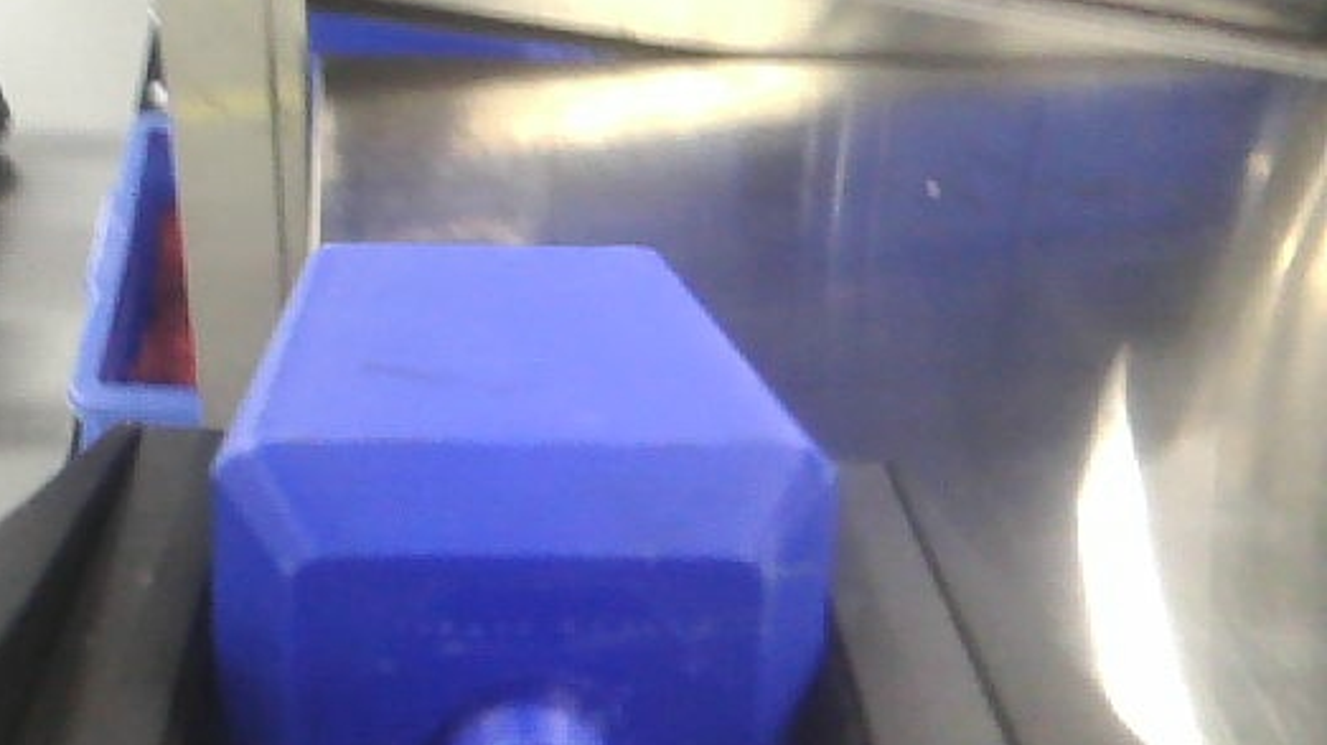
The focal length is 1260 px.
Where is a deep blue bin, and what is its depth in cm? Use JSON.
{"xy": [527, 522], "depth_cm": 8.0}
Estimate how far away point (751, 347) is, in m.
0.43
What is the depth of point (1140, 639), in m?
0.34
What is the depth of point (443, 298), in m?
0.12
